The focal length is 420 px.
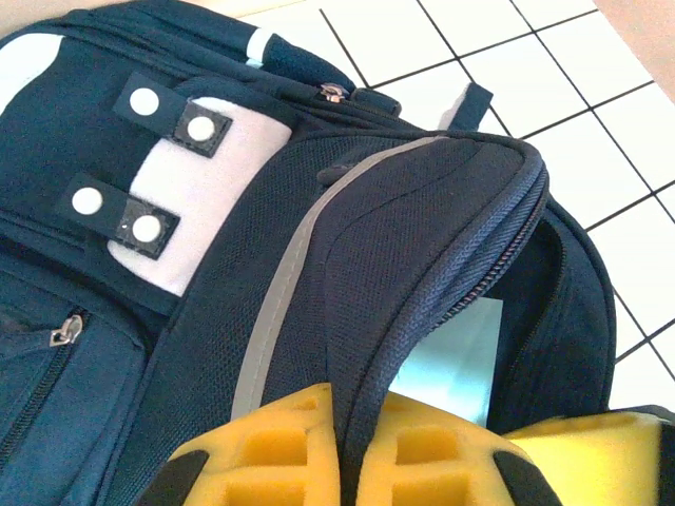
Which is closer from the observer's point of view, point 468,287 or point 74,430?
point 468,287

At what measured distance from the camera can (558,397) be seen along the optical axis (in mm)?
181

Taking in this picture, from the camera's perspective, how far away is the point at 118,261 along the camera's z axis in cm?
20.6

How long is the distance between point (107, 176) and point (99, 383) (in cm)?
10.4

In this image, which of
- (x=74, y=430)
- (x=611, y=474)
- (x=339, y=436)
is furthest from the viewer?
(x=74, y=430)

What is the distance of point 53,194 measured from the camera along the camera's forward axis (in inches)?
8.31

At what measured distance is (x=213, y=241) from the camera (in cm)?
20.1

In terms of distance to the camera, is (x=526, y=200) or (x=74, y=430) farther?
(x=74, y=430)

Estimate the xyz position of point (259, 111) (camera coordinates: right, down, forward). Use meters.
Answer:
(-0.043, -0.082, 0.238)

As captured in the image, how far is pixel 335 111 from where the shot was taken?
0.25 metres

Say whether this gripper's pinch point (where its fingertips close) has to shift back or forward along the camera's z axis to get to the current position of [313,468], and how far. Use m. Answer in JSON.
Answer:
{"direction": "back", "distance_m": 0.034}

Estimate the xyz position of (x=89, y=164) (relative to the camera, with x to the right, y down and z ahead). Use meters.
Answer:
(-0.129, -0.047, 0.216)

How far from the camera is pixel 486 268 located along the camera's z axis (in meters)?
0.08

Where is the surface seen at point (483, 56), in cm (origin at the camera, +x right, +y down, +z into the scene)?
(14.5, -19.5, 40.5)

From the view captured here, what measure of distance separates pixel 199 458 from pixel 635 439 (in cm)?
15.1

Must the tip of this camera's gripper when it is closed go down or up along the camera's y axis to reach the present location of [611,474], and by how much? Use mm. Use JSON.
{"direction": "down", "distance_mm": 43}

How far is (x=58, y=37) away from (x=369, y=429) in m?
0.29

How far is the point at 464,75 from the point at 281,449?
1.326ft

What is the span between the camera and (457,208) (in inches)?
3.28

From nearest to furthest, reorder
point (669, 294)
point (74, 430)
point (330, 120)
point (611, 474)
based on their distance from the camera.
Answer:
point (611, 474) < point (74, 430) < point (330, 120) < point (669, 294)

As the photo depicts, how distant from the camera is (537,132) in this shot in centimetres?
38.7

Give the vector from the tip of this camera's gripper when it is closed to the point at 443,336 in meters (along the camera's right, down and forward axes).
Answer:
(0.047, 0.003, 0.095)

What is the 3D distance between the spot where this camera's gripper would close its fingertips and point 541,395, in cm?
12.9

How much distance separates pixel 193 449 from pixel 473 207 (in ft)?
0.21

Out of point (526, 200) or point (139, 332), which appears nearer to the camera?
point (526, 200)

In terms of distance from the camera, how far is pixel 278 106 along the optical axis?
0.789 ft

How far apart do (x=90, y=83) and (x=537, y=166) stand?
0.24 metres
